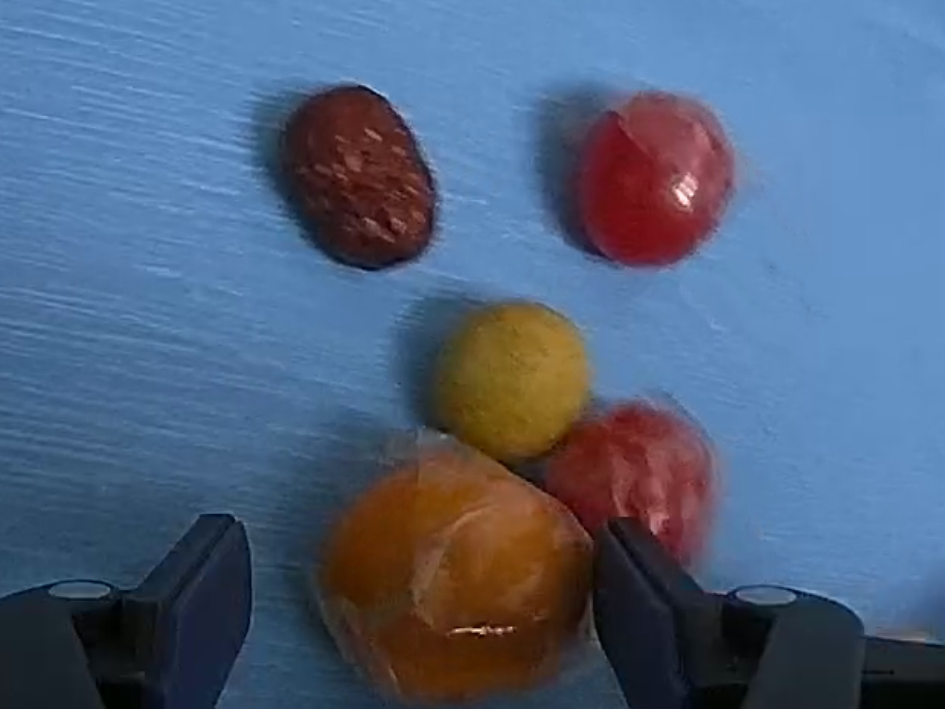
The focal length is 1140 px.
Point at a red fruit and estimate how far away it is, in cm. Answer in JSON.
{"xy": [660, 153], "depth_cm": 20.4}
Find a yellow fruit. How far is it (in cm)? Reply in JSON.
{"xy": [517, 366], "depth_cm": 18.4}
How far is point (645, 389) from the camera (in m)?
0.212
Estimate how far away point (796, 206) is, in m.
0.238
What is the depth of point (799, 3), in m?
0.258
